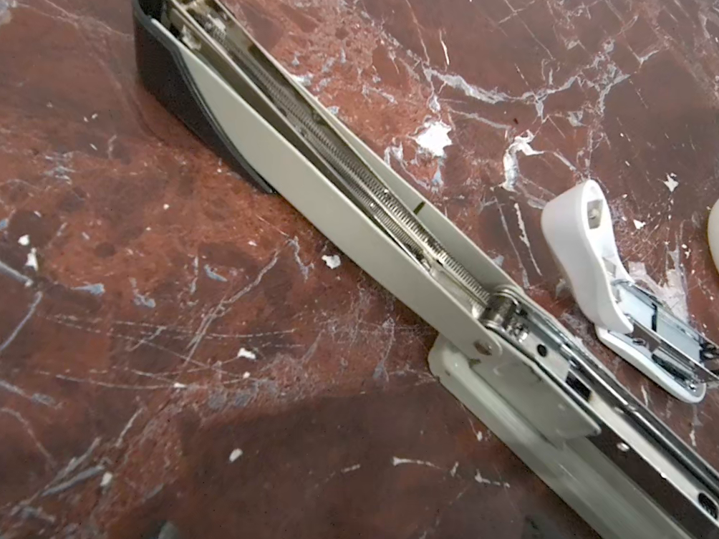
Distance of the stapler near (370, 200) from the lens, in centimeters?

15

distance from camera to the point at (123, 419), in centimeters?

12

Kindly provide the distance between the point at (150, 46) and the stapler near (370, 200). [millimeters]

77

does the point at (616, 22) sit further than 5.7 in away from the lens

yes

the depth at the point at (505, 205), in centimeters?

21

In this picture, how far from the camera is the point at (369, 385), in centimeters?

15

